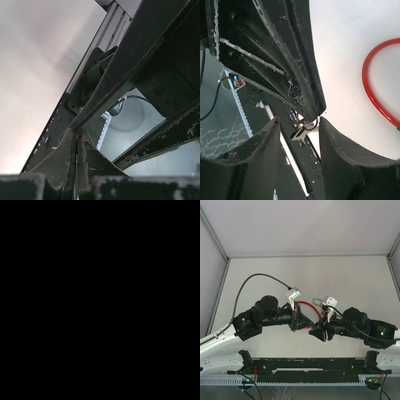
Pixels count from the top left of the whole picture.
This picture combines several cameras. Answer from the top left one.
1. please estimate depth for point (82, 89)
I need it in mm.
It's roughly 519 millimetres from the lens.
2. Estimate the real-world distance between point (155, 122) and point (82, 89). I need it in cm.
I get 26.1 centimetres.
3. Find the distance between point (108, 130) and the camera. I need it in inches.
The camera is 21.4 inches from point (108, 130).
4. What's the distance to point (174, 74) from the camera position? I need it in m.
Roughly 0.152 metres.
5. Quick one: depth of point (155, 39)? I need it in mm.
It's 124 millimetres away.
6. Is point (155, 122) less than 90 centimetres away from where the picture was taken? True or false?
true
